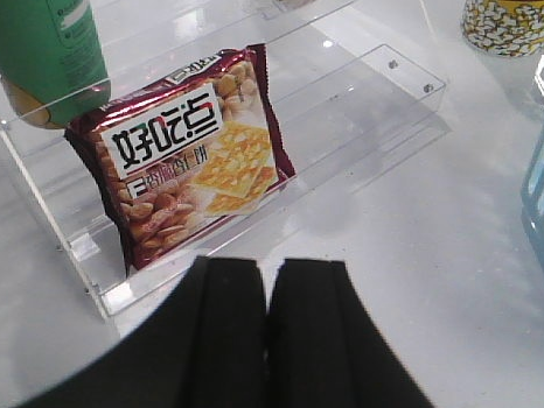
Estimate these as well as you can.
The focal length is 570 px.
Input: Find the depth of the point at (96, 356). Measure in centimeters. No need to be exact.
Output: 39 cm
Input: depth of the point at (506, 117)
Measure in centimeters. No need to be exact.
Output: 53 cm
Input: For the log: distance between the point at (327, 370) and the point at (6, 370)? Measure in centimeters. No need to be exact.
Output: 36 cm
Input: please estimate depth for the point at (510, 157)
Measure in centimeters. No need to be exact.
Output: 50 cm
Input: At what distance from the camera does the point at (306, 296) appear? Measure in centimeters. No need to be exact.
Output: 10 cm
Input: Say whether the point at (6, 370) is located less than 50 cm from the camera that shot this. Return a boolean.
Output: true
